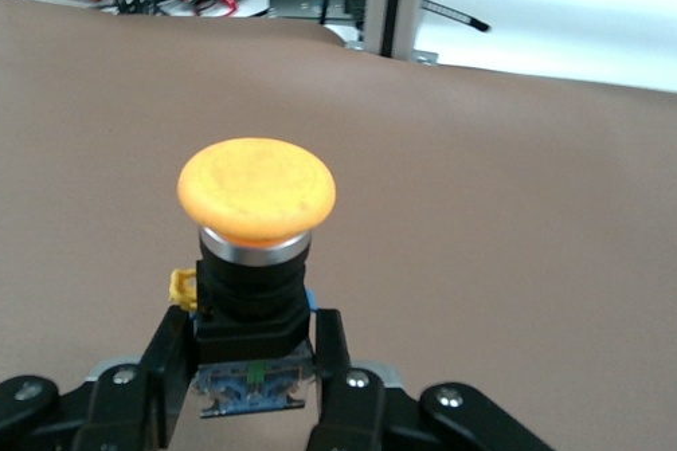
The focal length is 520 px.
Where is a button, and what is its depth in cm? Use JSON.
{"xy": [255, 189], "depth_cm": 11.9}
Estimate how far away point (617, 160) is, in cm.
33.9
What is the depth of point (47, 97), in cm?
40.1
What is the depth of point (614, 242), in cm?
28.2
